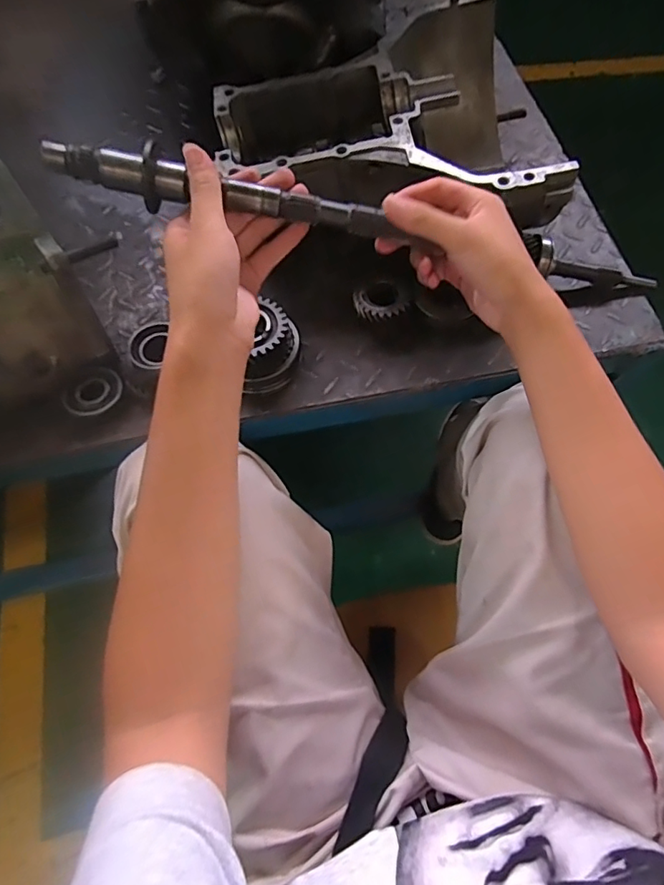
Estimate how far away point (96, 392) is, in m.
0.429
